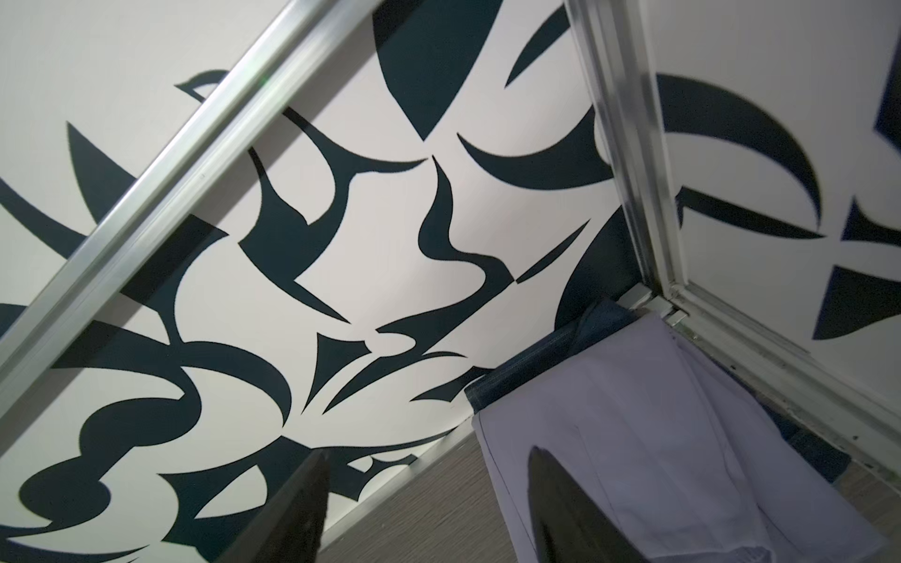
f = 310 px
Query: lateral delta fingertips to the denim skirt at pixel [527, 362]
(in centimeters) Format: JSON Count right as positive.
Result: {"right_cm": 13.1}
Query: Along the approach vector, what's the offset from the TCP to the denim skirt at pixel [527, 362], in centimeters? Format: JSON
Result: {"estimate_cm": 26.6}
